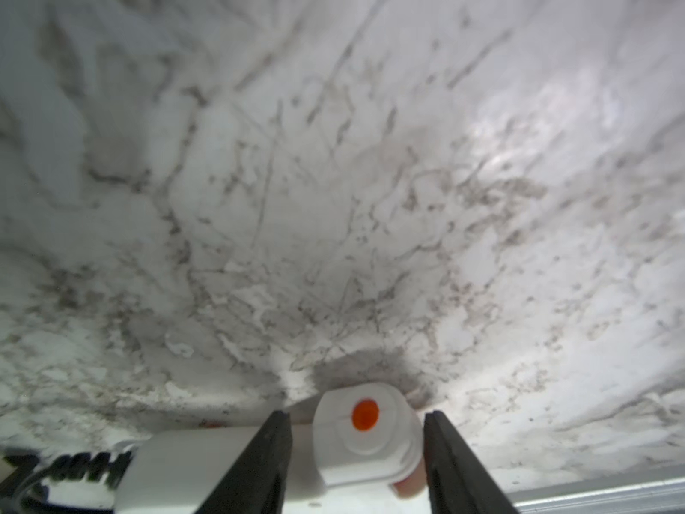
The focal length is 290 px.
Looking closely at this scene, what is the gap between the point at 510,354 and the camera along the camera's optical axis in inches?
3.03

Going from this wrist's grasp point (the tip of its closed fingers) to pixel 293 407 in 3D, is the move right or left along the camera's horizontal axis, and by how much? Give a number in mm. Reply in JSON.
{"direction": "left", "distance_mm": 20}

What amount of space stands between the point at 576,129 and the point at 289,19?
0.145ft

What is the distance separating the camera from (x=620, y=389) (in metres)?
0.085

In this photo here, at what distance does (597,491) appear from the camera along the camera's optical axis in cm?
14.0

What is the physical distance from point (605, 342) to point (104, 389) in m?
0.151

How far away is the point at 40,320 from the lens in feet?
0.254

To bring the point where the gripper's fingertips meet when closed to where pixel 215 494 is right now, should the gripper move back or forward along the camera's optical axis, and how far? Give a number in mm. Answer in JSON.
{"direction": "back", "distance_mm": 30}

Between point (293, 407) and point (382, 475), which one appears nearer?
point (382, 475)

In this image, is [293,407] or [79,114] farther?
[293,407]

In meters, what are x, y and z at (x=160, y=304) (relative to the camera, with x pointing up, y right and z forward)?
(-0.011, -0.044, 0.072)

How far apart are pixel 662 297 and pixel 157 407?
14.9 cm

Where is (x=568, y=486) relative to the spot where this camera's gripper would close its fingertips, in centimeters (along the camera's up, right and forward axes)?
(-5.8, 11.2, 4.6)

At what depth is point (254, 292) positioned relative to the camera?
68 millimetres

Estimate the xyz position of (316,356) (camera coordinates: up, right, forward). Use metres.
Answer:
(-0.026, -0.007, 0.080)

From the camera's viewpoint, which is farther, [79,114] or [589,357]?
[589,357]

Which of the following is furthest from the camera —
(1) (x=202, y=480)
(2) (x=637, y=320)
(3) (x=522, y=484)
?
(3) (x=522, y=484)

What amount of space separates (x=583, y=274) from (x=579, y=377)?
0.136 ft

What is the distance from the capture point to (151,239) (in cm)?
6.0

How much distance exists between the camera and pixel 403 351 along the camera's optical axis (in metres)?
0.077

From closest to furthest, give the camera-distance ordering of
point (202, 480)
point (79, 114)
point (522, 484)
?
point (79, 114), point (202, 480), point (522, 484)

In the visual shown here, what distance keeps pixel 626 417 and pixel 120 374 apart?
0.558 ft

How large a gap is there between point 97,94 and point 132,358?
0.070 metres

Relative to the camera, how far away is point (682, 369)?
0.257ft

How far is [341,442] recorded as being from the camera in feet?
0.255

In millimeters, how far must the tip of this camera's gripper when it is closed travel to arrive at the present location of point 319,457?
18

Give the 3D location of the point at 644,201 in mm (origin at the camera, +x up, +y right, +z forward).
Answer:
(9, 54, 50)
